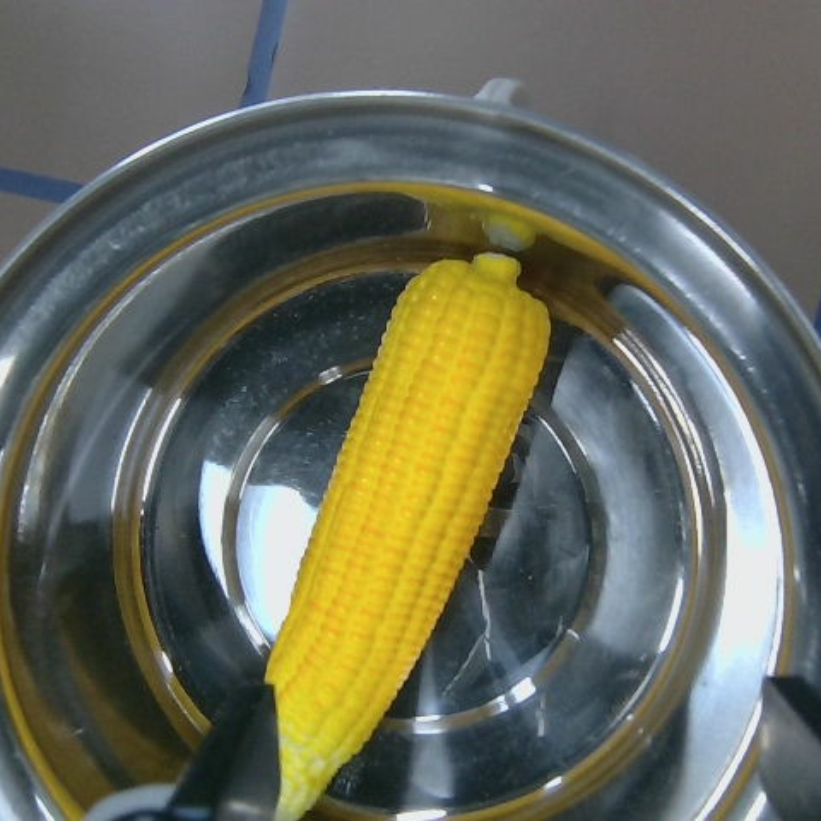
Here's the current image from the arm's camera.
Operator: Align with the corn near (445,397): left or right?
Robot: left
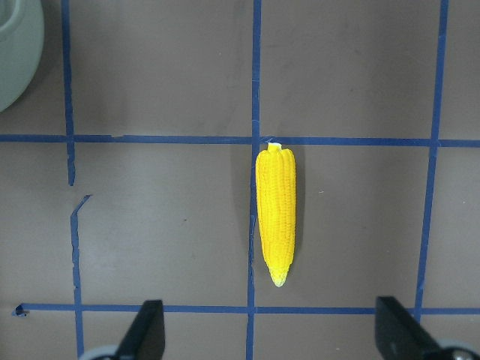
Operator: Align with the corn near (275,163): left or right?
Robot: right
